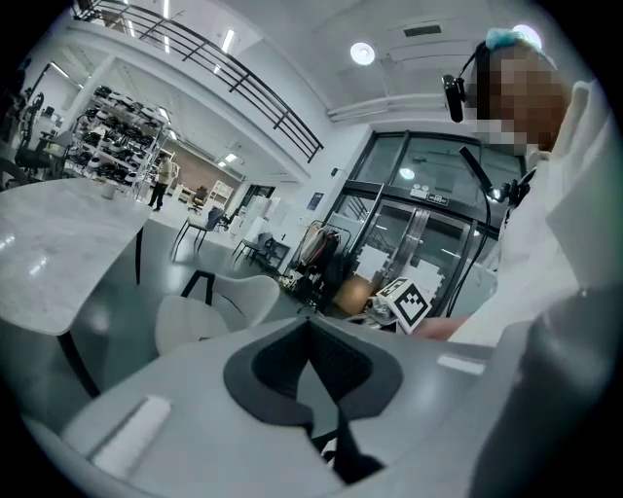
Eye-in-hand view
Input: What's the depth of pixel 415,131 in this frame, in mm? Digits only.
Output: 2308
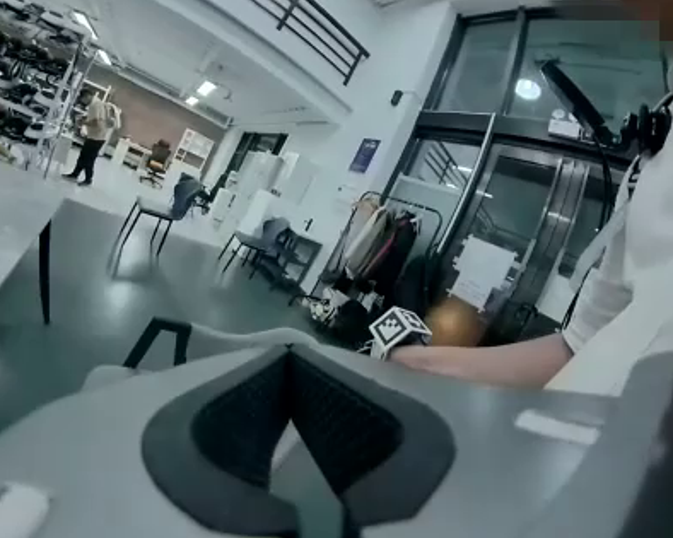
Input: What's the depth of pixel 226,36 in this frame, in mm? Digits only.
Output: 1797
